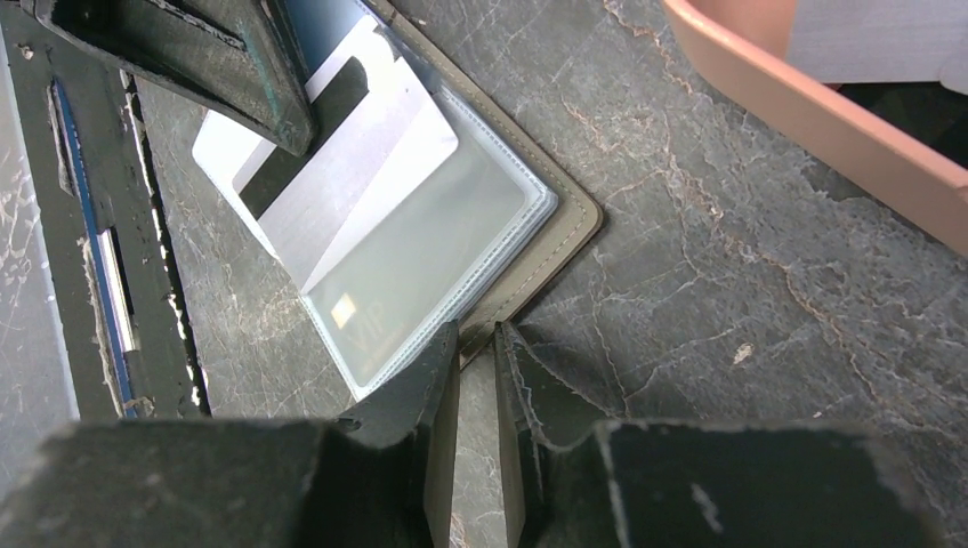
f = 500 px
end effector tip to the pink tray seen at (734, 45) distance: 4 inches
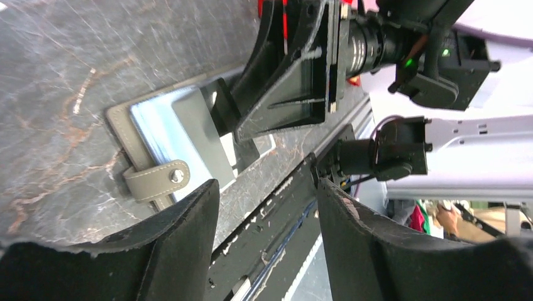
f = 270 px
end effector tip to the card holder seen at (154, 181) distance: 3 inches
